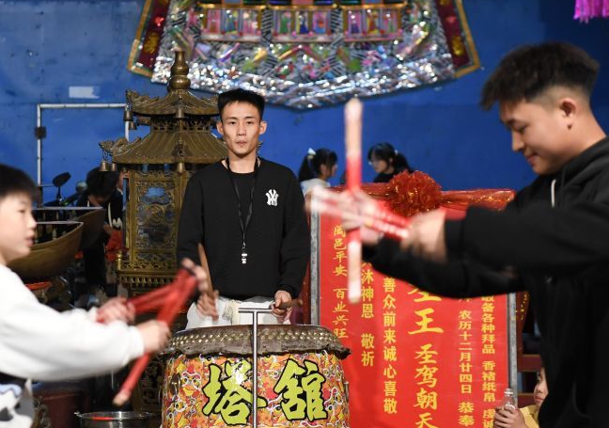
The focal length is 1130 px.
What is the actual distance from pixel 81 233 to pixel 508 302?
87.3 inches

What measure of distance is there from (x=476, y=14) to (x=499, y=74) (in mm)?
9453

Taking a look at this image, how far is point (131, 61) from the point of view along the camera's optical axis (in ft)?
38.2

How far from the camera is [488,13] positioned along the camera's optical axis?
1171 centimetres

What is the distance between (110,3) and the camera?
38.2ft

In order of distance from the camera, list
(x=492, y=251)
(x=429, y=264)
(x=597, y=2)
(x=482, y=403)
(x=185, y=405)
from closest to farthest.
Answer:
1. (x=492, y=251)
2. (x=429, y=264)
3. (x=185, y=405)
4. (x=482, y=403)
5. (x=597, y=2)

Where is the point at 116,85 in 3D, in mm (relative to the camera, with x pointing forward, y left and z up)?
(11655, 1947, 1331)

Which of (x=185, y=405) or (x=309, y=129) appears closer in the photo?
(x=185, y=405)

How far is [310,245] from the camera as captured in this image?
222 inches

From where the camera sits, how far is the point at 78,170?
11655mm

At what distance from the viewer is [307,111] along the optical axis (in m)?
11.7

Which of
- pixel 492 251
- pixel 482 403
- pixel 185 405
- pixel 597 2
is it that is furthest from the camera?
pixel 597 2

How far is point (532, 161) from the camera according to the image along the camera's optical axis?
260 cm

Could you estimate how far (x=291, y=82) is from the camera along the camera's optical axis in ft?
38.0

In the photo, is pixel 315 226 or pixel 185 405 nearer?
pixel 185 405

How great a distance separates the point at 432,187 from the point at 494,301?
726 millimetres

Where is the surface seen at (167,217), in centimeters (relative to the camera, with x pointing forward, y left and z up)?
(582, 70, -2)

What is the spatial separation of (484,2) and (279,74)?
225cm

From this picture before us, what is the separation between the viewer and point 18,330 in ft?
8.66

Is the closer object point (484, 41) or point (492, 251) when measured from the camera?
point (492, 251)

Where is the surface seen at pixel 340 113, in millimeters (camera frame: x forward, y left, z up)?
(11652, -371, 1033)

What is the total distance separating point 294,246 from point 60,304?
3446 millimetres

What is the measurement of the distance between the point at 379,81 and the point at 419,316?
617 cm
